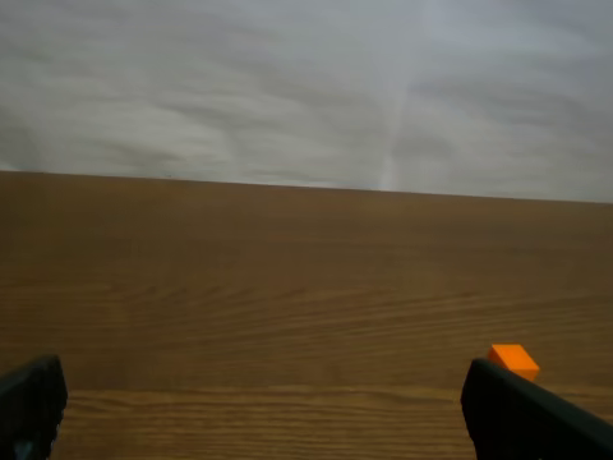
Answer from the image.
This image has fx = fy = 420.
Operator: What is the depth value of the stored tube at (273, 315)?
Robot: stored tube not found
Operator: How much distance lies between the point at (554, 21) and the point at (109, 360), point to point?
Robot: 69.3cm
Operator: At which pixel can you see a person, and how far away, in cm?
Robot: not visible
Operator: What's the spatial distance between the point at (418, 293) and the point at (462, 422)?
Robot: 15.6cm
